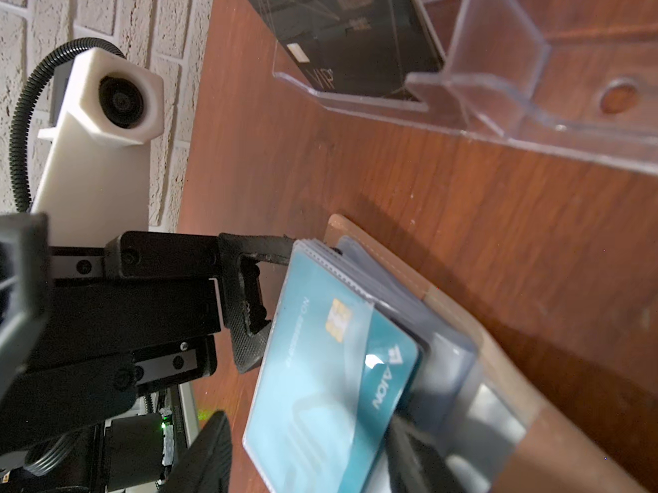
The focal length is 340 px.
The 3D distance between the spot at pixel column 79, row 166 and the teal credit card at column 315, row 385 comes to 130 mm.
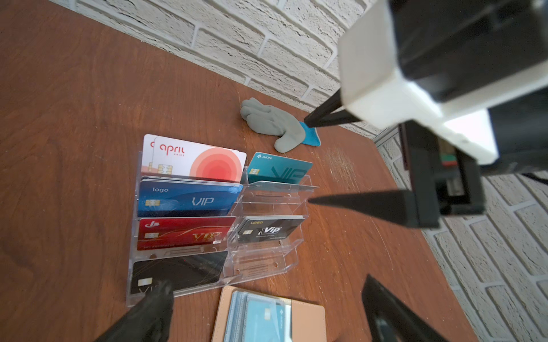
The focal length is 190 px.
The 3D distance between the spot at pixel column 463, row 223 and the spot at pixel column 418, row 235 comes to 126 mm.
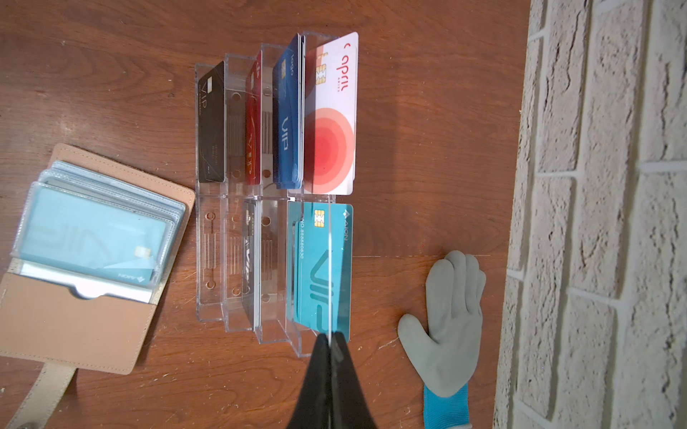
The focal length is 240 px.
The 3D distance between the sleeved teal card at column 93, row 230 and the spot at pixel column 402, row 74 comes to 334 mm.
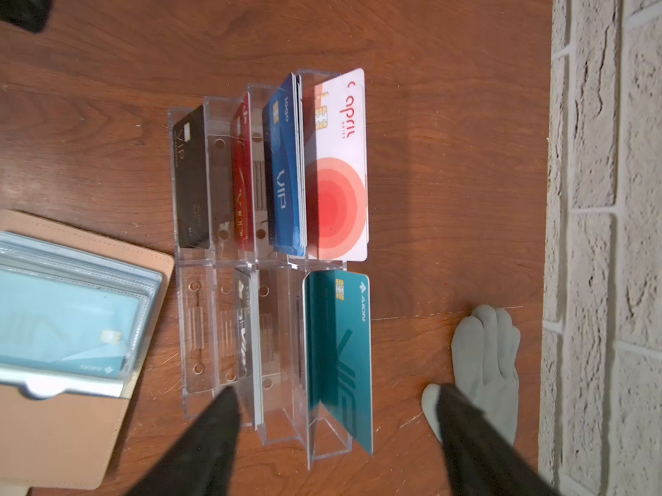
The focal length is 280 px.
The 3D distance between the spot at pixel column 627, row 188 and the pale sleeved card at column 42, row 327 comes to 517 mm.
